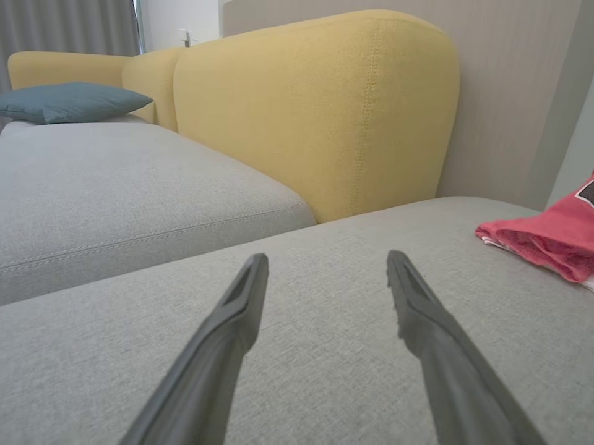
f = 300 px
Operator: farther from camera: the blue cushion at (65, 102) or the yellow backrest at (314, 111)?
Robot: The blue cushion.
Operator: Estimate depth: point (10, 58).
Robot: ~204.0cm.
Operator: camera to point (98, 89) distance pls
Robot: ~142.3cm.
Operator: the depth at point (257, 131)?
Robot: ~79.0cm.
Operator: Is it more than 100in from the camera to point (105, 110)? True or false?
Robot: False.
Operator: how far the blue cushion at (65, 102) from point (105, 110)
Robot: ~14.1cm.
